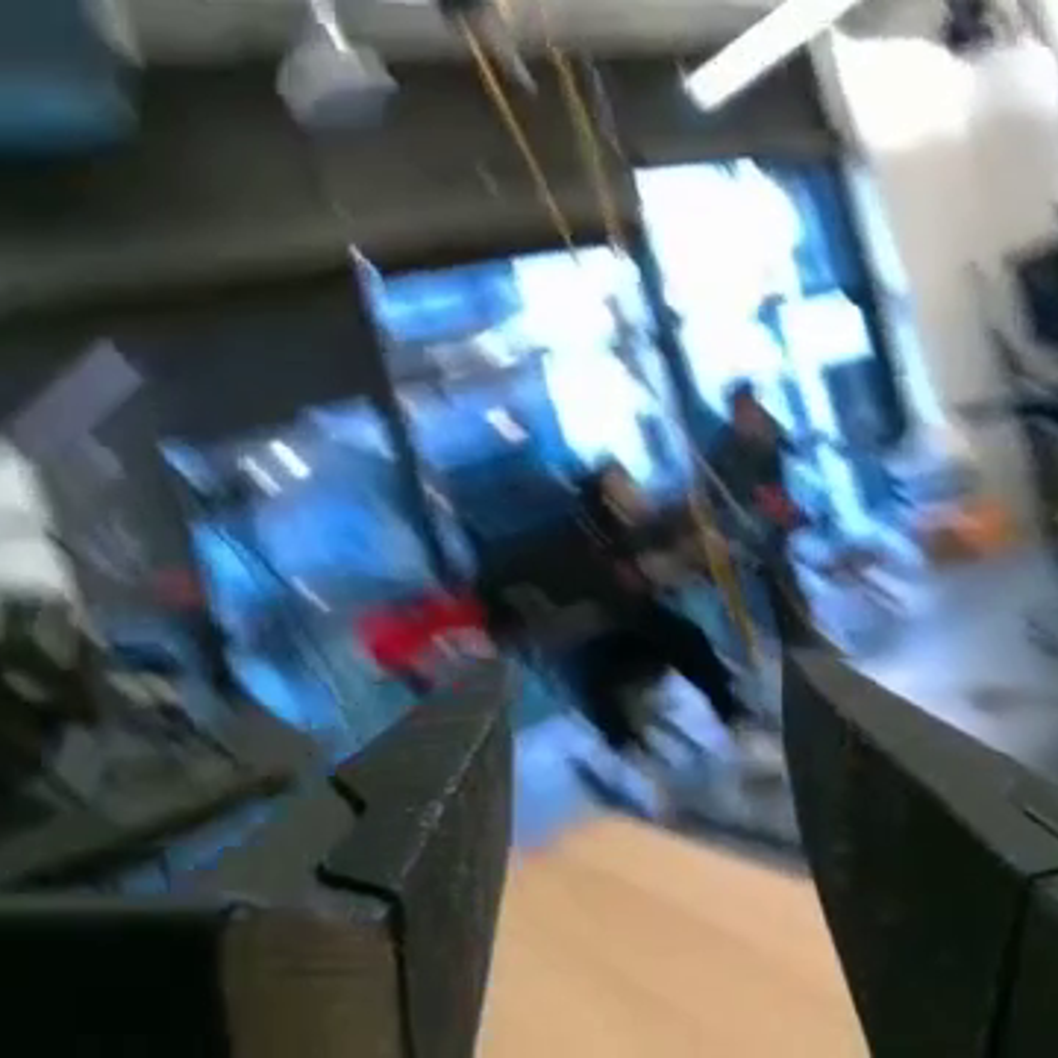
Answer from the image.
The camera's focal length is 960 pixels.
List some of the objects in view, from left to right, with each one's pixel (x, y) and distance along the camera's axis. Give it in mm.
1. red object: [401, 636]; 2999 mm
2. wooden desk: [621, 938]; 482 mm

